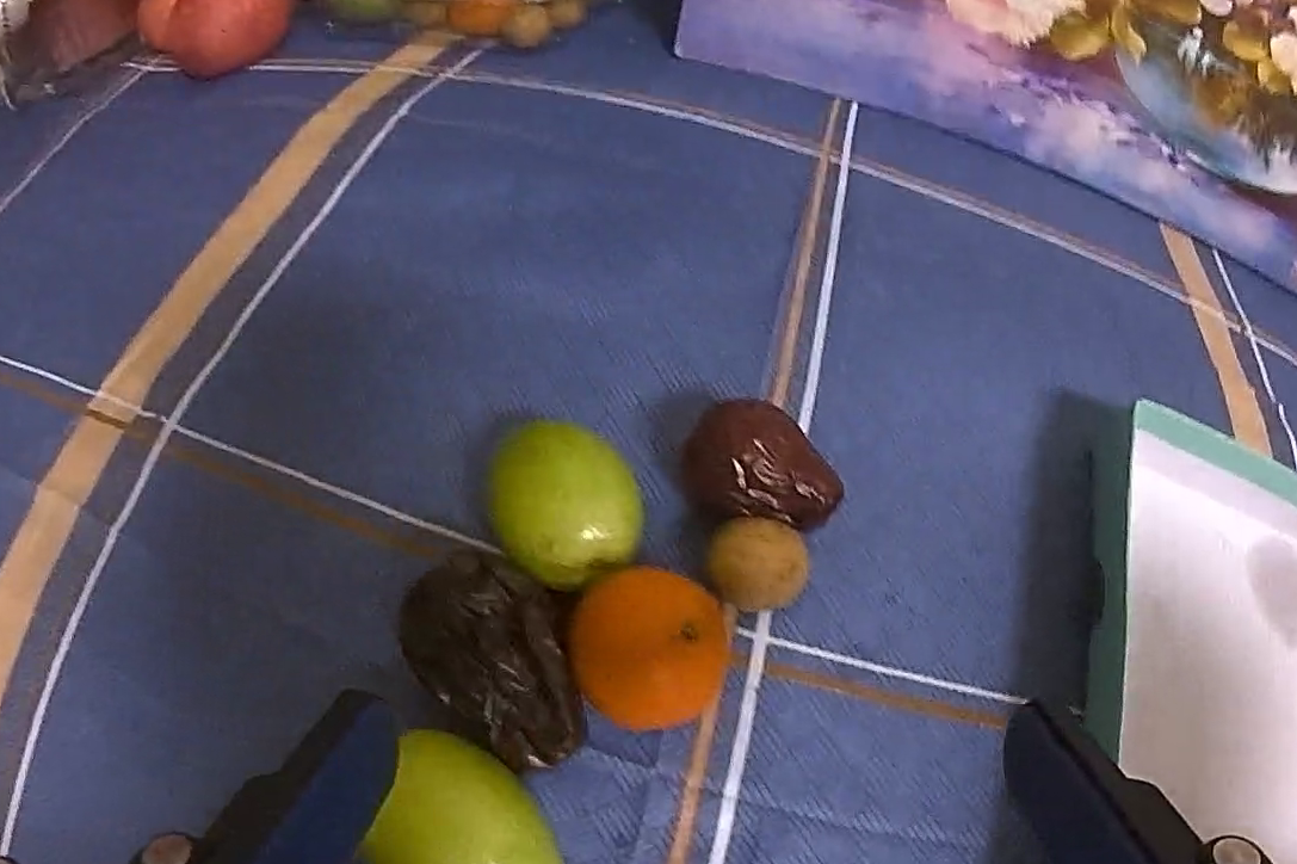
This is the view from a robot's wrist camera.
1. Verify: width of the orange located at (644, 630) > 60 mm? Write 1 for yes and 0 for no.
0
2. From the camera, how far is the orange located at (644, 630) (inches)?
6.3
